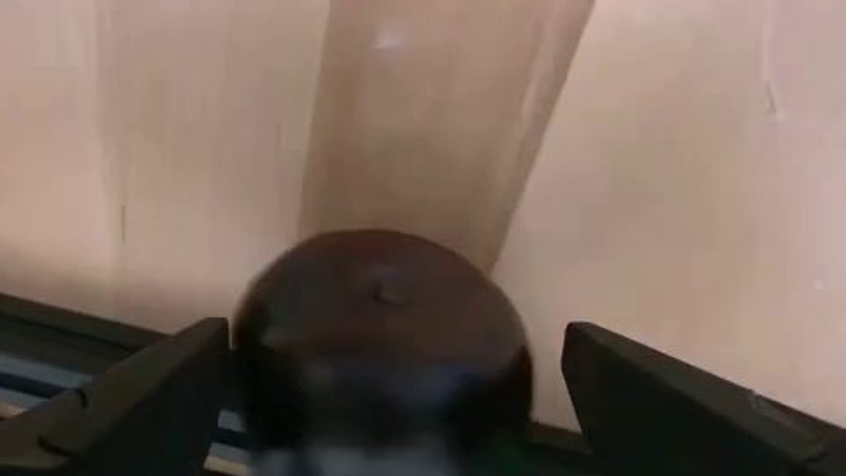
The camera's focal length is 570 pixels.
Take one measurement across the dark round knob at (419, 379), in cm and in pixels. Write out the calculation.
True size ≈ 5.6 cm
Edges: (239, 400), (530, 367)
Apparent size = √((530 - 239)² + (400 - 367)²) = 293 px
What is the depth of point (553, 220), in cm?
11.3
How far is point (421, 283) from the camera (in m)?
0.105
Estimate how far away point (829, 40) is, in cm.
9.0
